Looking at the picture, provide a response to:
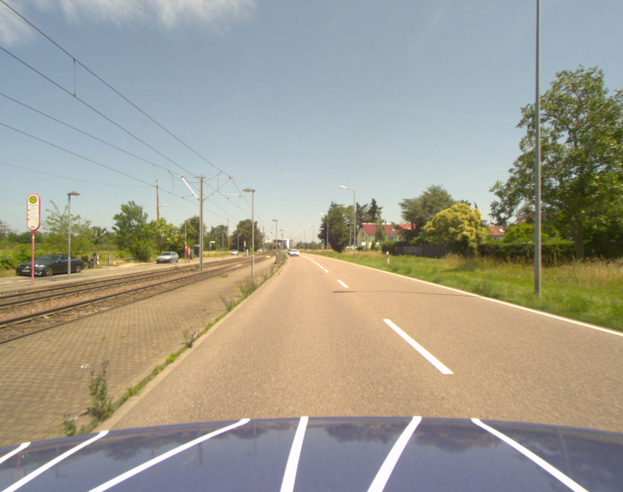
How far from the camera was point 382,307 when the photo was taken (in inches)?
356

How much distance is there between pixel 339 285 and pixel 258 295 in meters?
3.85

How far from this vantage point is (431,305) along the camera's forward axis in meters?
9.14

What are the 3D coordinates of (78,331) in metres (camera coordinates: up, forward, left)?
(-1.62, 6.20, 4.42)

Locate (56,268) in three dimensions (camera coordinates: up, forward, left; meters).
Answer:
(-1.54, 22.02, 17.18)

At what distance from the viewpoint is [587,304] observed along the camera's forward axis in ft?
28.2

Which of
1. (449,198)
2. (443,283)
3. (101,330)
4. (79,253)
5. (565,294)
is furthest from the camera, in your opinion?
(449,198)

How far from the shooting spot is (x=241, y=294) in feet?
33.8

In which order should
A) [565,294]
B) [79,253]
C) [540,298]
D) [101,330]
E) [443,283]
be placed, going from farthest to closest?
[79,253] > [443,283] > [565,294] > [540,298] > [101,330]

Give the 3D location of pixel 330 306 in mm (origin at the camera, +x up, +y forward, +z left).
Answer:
(-1695, 9391, -508)

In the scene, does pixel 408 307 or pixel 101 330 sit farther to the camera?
pixel 408 307

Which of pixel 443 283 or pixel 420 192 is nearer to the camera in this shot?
pixel 443 283

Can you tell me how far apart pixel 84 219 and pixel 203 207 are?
1153 centimetres

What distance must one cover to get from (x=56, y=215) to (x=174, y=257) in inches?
616

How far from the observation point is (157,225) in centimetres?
3987

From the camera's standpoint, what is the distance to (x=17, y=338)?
6886 mm

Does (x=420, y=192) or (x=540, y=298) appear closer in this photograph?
(x=540, y=298)

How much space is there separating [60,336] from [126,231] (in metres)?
37.0

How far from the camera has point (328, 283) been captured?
15.2m

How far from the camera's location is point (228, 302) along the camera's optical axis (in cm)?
998

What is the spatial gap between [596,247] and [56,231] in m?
37.5

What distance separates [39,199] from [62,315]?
27.9ft

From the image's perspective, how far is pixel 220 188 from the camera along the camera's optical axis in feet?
83.5
